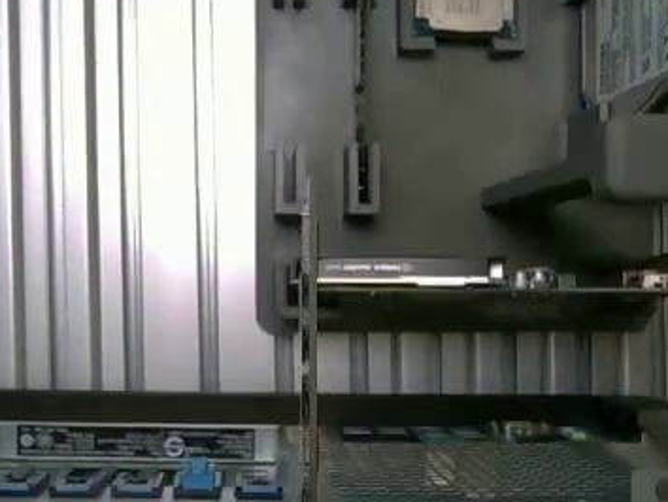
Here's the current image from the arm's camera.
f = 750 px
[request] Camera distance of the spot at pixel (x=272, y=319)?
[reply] Somewhere near 38.7 centimetres.
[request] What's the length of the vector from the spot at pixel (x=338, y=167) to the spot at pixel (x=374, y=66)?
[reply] 5.6 centimetres
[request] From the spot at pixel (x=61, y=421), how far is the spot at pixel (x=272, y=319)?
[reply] Close to 11.9 centimetres.
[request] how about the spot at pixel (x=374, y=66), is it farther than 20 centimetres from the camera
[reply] Yes.
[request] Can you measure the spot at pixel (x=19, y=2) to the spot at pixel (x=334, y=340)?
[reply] ~24.5 centimetres
